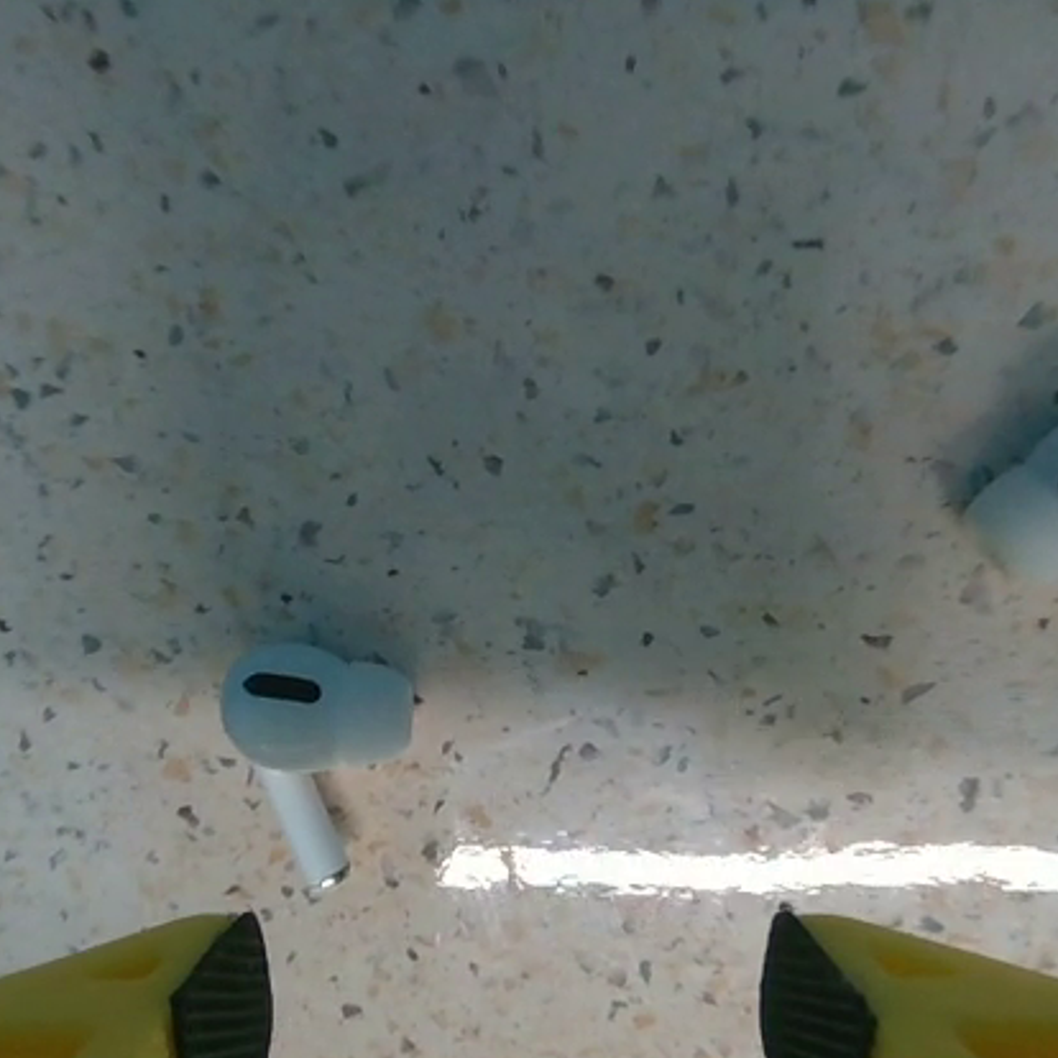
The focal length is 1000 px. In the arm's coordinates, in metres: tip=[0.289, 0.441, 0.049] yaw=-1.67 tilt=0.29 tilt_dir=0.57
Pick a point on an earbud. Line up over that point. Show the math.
Earbud: pixel (305, 711)
Going straight down, the gripper lands at: (561, 811)
Error right in the image ≈ -0.028 m
Error up in the image ≈ 0.017 m
Image right, in the arm's axes = (cos(yaw), sin(yaw)) = (cos(-1.67), sin(-1.67)) = (-0.099, -0.995)
Image up, in the arm's axes = (-sin(yaw), cos(yaw)) = (0.995, -0.099)
Move = error right · image right + error up · image up = -0.028 · (-0.099, -0.995) + 0.017 · (0.995, -0.099) = (0.020, 0.026) m
New position = tip + move = (0.289, 0.441) + (0.020, 0.026) = (0.309, 0.467) m
Distance to move = √(0.020² + 0.026²) = 0.033 m
Lined up before moving (within 0.02 m)? 0.033 ≥ 0.02, so no
